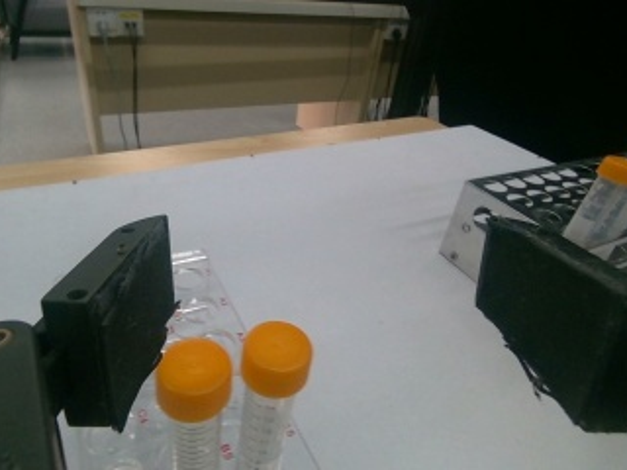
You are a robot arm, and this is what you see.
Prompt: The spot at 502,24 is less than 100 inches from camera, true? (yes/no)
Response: yes

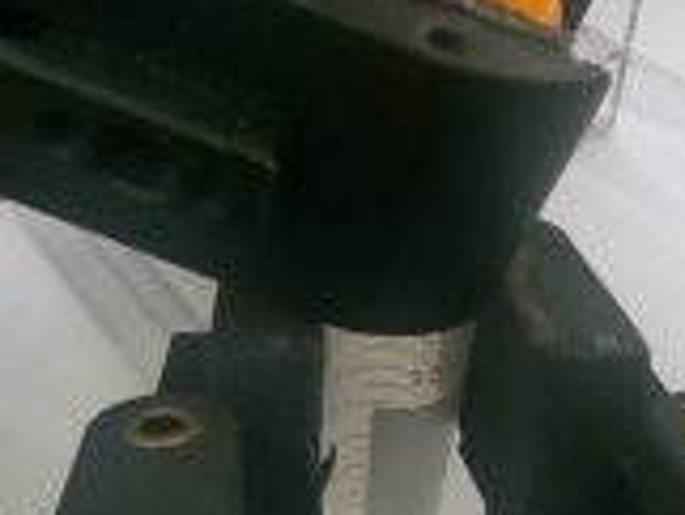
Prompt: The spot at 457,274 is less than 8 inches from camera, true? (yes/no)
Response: yes

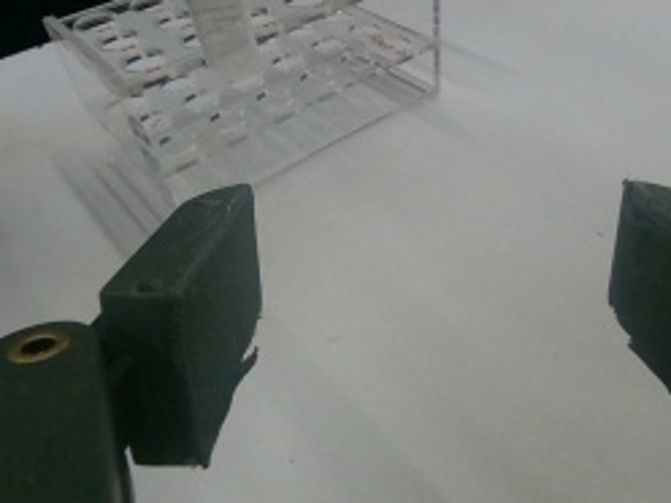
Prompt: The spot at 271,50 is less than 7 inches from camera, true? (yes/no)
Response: no

